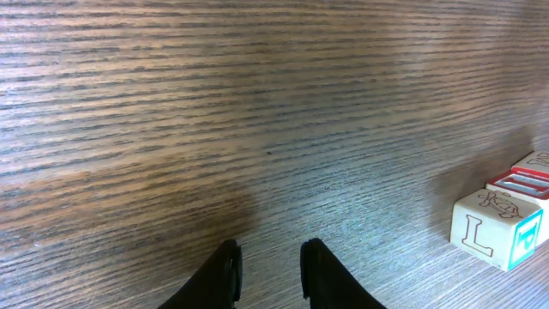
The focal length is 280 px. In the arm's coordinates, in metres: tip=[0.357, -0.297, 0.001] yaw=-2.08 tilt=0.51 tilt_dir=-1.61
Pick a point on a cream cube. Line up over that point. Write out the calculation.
Cream cube: at (496, 220)
Spot straight below the gripper: (257, 236)
Gap right in the picture: about 0.127 m
Gap up in the picture: about -0.009 m, ignoring height (the point only appears above the landing spot because of the viewpoint)
Picture right, in the arm's axes = (cos(yaw), sin(yaw)) = (cos(-2.08), sin(-2.08)) = (-0.487, -0.873)
Picture up, in the arm's axes = (-sin(yaw), cos(yaw)) = (0.873, -0.487)
Move = gap right * picture right + gap up * picture up = 0.127 * (-0.487, -0.873) + (-0.009) * (0.873, -0.487) = (-0.070, -0.106) m
Target = tip + move = (0.357, -0.297) + (-0.070, -0.106) = (0.287, -0.403) m
Length of the move = sqrt((-0.070)^2 + (-0.106)^2) = 0.127 m
Lined up already (within 0.02 m)? 0.127 >= 0.02, so no
